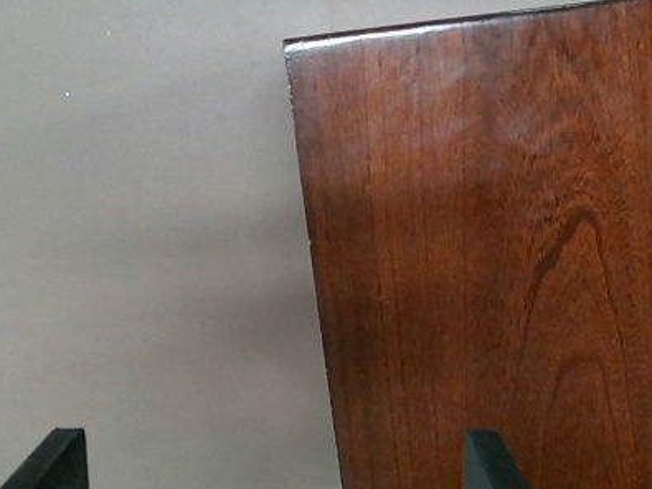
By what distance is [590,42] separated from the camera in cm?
34.0

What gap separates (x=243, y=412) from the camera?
0.624 m

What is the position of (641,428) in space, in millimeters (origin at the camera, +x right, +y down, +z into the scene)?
(194, 113, 401)

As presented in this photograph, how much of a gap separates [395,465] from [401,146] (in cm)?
19.7

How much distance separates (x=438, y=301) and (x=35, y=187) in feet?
1.258

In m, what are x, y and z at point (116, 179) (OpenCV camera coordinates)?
(-0.186, -0.058, 0.563)

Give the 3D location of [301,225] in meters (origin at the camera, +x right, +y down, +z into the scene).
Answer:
(-0.022, -0.018, 0.578)

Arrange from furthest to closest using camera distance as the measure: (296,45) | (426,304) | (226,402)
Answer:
1. (226,402)
2. (426,304)
3. (296,45)

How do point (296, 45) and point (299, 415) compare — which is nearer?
point (296, 45)

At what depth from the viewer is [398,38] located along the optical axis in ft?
1.107

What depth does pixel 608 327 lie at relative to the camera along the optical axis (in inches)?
15.08

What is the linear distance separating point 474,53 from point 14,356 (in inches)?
19.81

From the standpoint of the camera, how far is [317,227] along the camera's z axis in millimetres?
363

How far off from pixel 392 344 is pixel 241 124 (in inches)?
10.28

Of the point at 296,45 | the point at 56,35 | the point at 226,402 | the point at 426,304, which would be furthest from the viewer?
the point at 226,402

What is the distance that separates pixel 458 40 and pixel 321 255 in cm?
14.0

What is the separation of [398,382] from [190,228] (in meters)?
0.267

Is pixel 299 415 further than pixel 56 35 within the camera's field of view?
Yes

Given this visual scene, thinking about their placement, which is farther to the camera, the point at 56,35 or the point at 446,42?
the point at 56,35

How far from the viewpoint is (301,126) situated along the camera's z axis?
348mm

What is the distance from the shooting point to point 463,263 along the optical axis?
0.371 m

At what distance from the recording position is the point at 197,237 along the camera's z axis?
1.898 feet

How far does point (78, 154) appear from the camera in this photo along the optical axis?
55.6cm
